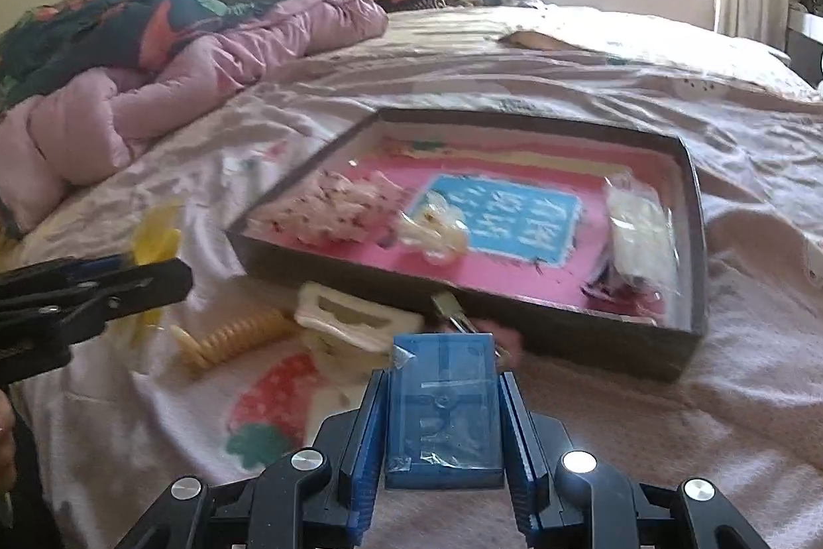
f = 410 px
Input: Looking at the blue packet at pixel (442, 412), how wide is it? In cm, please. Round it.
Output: Probably around 3 centimeters.
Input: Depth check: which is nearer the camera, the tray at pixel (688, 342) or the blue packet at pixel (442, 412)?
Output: The blue packet sits closer.
